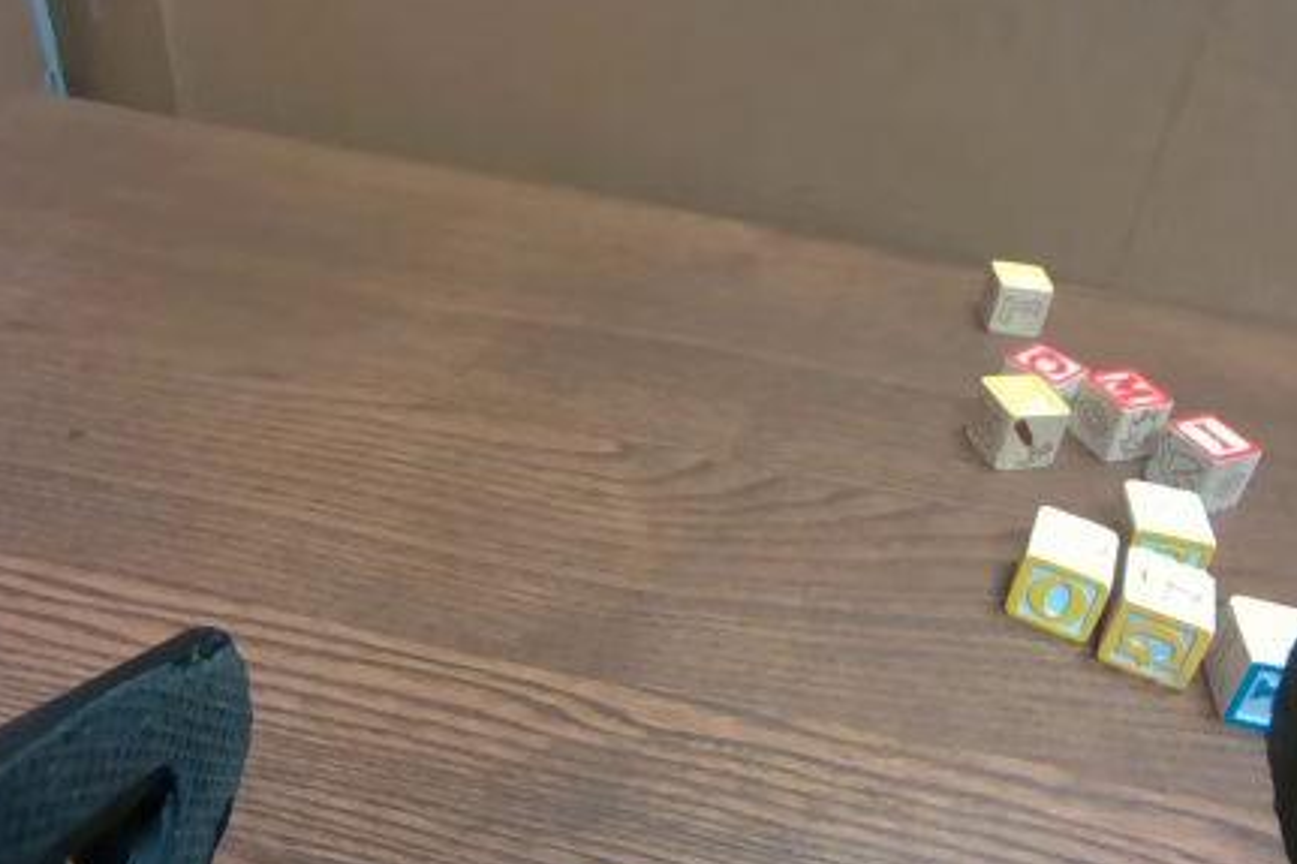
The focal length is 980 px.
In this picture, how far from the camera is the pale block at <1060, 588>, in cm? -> 33.6 centimetres
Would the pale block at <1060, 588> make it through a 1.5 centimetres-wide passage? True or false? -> false
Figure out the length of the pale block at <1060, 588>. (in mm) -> 41 millimetres
